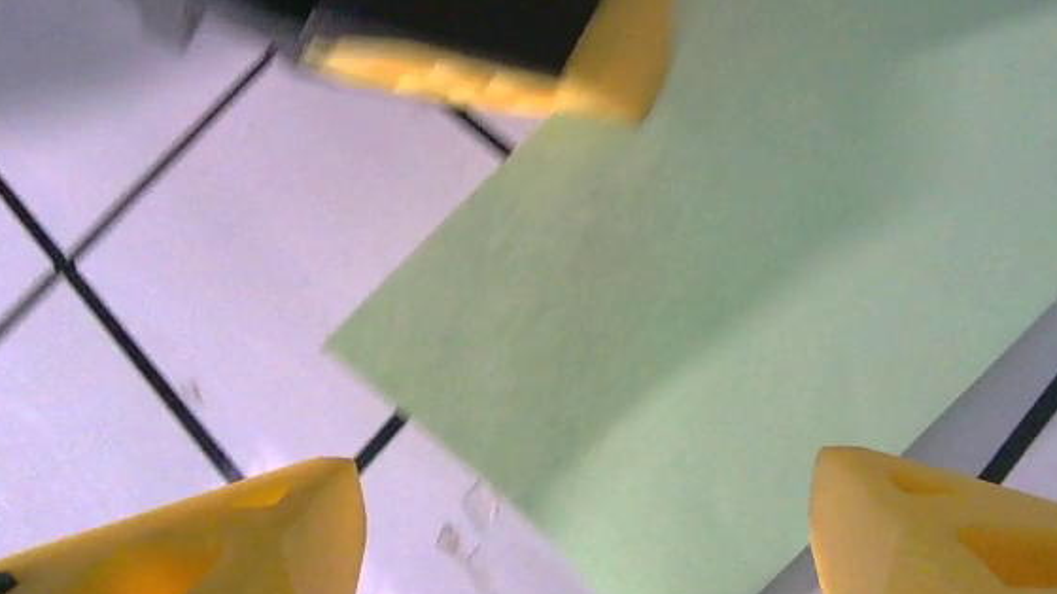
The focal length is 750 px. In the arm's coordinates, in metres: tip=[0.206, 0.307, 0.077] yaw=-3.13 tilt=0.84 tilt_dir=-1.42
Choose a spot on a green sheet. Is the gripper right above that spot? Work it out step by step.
Green sheet: at (865, 239)
Going straight down, the gripper lands at: (630, 496)
Gap right in the picture ~ 0.054 m
Gap up in the picture ~ 0.052 m
Picture right, in the arm's axes = (cos(yaw), sin(yaw)) = (cos(-3.13), sin(-3.13)) = (-1.000, -0.012)
Picture up, in the arm's axes = (-sin(yaw), cos(yaw)) = (0.012, -1.000)
Move = gap right * picture right + gap up * picture up = 0.054 * (-1.000, -0.012) + 0.052 * (0.012, -1.000) = (-0.053, -0.053) m
Goal = tip + move = (0.206, 0.307) + (-0.053, -0.053) = (0.153, 0.254) m
Length of the move = sqrt((-0.053)**2 + (-0.053)**2) = 0.075 m
Lined up (within 0.02 m)? 0.075 >= 0.02, so no
